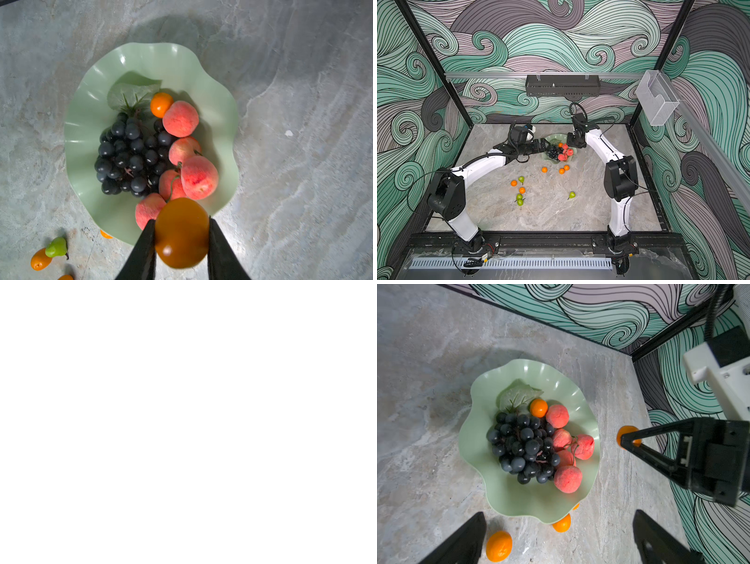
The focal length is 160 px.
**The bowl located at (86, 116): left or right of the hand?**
left

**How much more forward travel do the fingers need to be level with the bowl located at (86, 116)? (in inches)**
5.7 in

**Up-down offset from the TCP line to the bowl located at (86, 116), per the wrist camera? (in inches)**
0.6 in up

